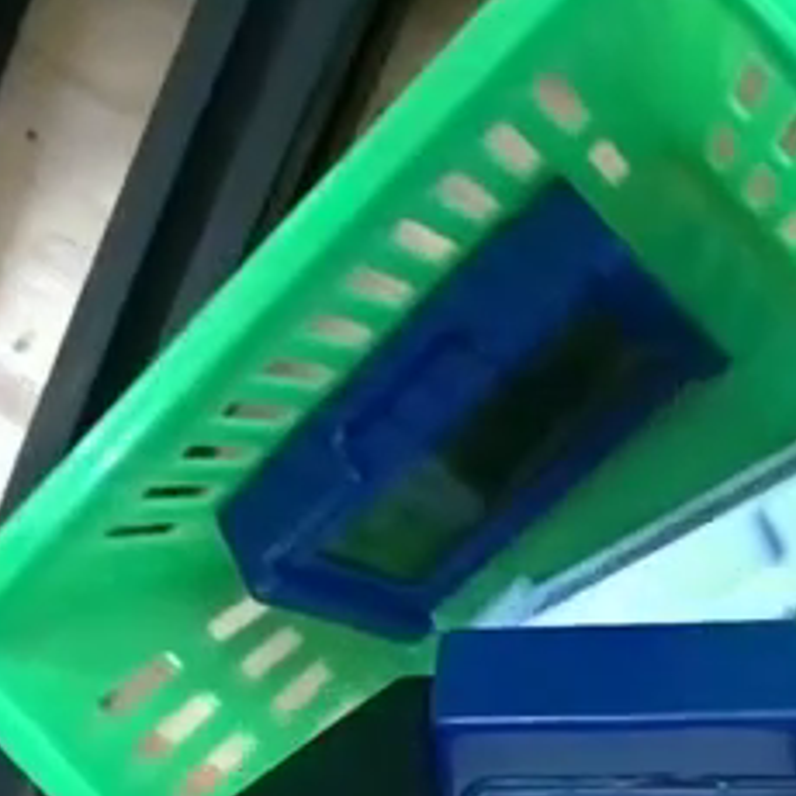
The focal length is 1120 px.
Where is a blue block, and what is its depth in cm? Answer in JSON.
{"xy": [545, 351], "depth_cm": 13.6}
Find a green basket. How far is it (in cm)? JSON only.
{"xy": [652, 77], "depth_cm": 12.6}
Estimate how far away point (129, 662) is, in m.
0.140
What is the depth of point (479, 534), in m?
0.153
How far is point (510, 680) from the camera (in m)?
0.095
